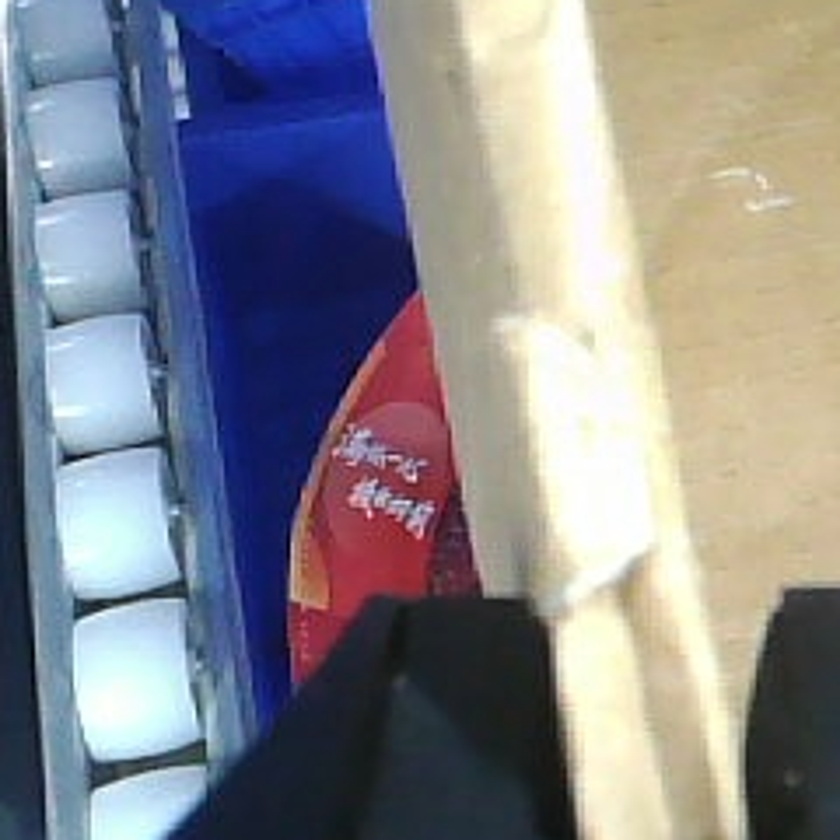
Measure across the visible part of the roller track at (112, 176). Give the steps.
True size ≈ 4.3 cm
Opposite edges: (8, 184), (175, 172)
Size in the image = √((175 − 8)² + (184 − 172)²) = 167 px
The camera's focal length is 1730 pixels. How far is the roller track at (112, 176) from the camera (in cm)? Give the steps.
Distance from the camera = focal length × true size ÷ size in the image = 1730 × 4.3 ÷ 167 = 44.5 cm
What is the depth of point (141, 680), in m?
0.396
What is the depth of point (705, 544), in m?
0.298
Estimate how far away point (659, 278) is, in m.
0.322
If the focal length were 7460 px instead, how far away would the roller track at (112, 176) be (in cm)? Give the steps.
Distance from the camera = focal length × true size ÷ size in the image = 7460 × 4.3 ÷ 167 = 192.1 cm
